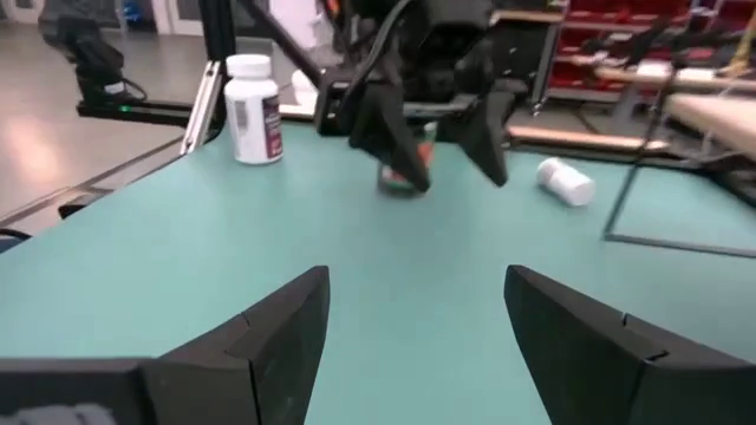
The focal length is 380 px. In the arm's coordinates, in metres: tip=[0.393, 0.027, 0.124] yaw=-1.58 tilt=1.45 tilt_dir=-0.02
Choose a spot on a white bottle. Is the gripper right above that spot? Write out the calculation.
White bottle: at (251, 90)
Going straight down, the gripper lands: below the image
Offset right in the image ≈ -0.164 m
Offset up in the image ≈ 0.390 m
Image right, in the arm's axes = (cos(yaw), sin(yaw)) = (cos(-1.58), sin(-1.58)) = (-0.009, -1.000)
Image up, in the arm's axes = (-sin(yaw), cos(yaw)) = (1.000, -0.009)
Move = offset right × image right + offset up × image up = -0.164 × (-0.009, -1.000) + 0.390 × (1.000, -0.009) = (0.391, 0.160) m
Target = tip + move = (0.393, 0.027) + (0.391, 0.160) = (0.784, 0.187) m
Length of the move = √(0.391² + 0.160²) = 0.422 m
Lined up (within 0.02 m)? 0.422 ≥ 0.02, so no
